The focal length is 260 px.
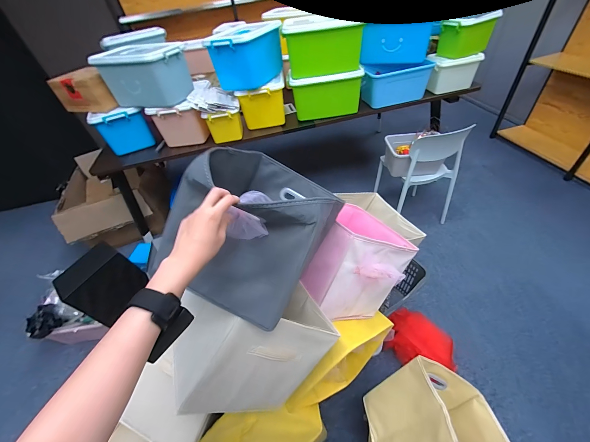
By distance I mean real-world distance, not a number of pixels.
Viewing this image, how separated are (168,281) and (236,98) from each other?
51.71 inches

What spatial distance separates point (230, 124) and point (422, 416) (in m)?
1.437

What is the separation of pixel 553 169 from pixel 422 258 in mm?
1439

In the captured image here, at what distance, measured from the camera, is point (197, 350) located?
570 millimetres

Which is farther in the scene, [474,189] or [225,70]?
[474,189]

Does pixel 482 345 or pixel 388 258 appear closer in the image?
pixel 388 258

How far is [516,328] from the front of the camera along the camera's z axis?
1.292 m

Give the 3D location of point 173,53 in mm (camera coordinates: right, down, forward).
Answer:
(-565, -777, 1187)

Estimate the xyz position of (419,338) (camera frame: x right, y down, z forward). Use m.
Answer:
(0.588, 0.555, 1.215)

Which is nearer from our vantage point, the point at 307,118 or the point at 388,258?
the point at 388,258

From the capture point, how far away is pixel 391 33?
135.8cm

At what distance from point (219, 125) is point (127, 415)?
1.240 metres

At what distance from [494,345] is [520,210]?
1.172 metres

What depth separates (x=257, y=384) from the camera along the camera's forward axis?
1.949 ft

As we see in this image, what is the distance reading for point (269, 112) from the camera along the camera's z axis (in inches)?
57.81

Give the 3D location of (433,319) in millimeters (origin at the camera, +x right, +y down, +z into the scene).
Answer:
(739, 522, 1364)

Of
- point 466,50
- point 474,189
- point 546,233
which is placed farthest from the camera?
point 474,189

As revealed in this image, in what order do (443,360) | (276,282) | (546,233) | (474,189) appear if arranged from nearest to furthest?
(276,282)
(443,360)
(546,233)
(474,189)

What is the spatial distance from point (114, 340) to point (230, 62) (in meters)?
1.312

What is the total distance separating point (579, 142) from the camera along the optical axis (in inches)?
73.33

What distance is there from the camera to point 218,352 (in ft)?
1.678

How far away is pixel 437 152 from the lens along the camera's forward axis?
4.575ft

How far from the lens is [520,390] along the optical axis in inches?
43.21
